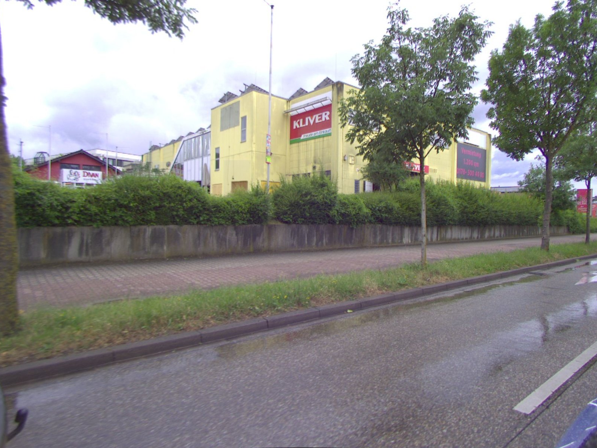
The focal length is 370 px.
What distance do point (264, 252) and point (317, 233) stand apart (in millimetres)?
2804

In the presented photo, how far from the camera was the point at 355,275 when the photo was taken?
8287 mm

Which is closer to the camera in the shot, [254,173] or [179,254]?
[179,254]

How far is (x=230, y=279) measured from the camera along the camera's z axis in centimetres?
817

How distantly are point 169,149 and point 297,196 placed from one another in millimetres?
50012

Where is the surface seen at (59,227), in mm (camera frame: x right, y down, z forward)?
(-5954, 91, 9341)

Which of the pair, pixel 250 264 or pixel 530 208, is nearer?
pixel 250 264

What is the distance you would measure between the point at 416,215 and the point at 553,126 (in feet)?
21.9

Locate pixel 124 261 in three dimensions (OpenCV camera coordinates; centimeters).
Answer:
(-468, 96, 1007)

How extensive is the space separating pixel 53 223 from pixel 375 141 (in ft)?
27.3

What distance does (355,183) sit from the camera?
31.1 metres

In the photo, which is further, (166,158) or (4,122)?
(166,158)

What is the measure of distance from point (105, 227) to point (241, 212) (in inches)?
160

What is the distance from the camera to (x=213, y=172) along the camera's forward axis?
37.9m

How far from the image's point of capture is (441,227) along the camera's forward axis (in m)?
20.7

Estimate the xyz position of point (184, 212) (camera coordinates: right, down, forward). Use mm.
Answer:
(-3427, -342, 11249)

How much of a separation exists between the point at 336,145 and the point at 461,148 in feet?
67.3

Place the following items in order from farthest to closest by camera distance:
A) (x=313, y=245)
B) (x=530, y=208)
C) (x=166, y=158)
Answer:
(x=166, y=158) → (x=530, y=208) → (x=313, y=245)

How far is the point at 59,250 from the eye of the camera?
9338 millimetres

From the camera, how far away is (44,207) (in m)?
9.01

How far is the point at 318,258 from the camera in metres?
11.9

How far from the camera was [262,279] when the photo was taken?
8329 millimetres

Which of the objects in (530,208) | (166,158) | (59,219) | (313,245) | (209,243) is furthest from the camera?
(166,158)
